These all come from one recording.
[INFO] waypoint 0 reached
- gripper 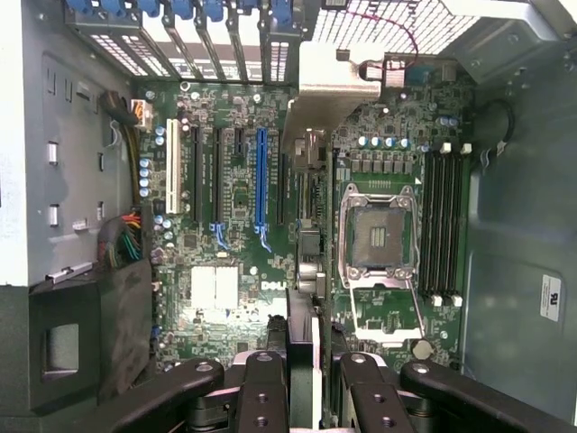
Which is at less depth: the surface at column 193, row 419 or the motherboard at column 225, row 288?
The surface at column 193, row 419
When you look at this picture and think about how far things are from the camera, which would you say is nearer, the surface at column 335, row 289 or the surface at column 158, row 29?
The surface at column 158, row 29
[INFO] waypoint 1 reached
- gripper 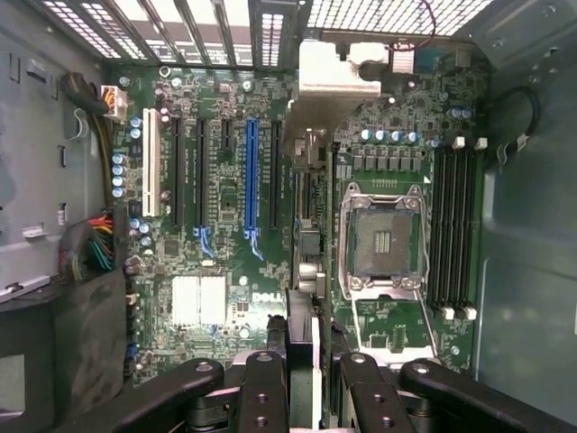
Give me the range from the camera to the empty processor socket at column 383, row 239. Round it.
0.31 m
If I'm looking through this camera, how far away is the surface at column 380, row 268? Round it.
0.31 m
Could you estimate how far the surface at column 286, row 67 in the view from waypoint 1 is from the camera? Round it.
0.29 m
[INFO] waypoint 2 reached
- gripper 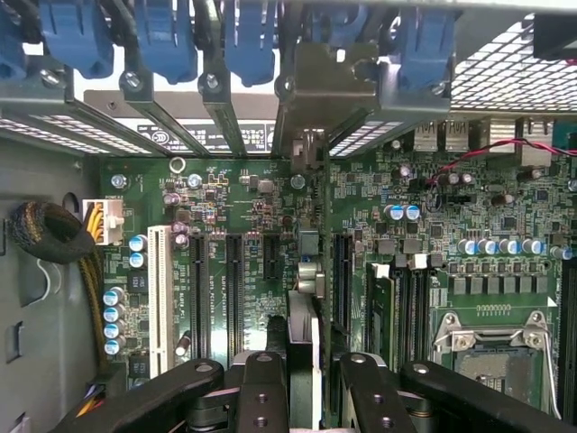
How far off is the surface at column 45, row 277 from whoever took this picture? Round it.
0.16 m
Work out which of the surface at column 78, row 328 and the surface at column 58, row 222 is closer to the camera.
The surface at column 58, row 222
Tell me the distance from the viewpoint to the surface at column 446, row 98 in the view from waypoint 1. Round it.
0.31 m
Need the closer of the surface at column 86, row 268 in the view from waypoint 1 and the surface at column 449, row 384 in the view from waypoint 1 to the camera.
The surface at column 449, row 384 in the view from waypoint 1
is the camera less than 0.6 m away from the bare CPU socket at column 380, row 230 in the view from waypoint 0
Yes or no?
Yes
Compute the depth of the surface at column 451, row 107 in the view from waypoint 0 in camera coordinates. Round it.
0.35 m
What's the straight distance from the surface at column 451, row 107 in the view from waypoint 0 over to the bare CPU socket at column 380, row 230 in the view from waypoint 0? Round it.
0.14 m
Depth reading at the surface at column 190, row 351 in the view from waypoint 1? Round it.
0.31 m
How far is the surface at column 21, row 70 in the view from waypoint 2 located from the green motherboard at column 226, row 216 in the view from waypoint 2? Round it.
0.13 m
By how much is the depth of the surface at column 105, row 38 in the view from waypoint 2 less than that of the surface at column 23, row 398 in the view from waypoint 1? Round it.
0.09 m
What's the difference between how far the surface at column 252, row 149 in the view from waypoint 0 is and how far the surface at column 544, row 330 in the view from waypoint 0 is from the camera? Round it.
0.09 m
